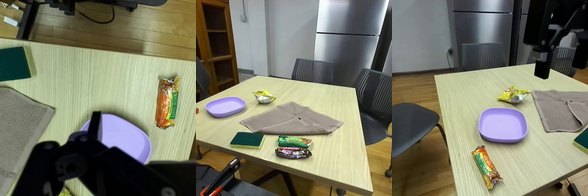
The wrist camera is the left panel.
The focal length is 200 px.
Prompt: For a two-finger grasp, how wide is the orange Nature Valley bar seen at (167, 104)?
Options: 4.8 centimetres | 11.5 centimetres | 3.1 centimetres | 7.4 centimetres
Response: 4.8 centimetres

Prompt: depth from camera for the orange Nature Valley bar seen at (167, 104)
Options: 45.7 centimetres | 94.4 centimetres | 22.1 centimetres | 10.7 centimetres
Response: 45.7 centimetres

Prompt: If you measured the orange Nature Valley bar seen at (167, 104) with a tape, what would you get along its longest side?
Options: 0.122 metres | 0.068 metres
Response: 0.122 metres

